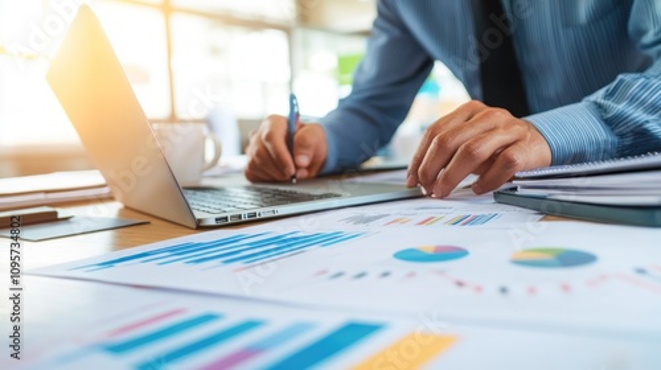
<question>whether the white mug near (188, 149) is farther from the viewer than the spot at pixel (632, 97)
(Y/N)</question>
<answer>Y</answer>
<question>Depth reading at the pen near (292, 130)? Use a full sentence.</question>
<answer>The photo places the pen near (292, 130) at a depth of 0.97 m.</answer>
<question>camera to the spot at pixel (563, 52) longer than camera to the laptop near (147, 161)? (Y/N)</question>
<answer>Y</answer>
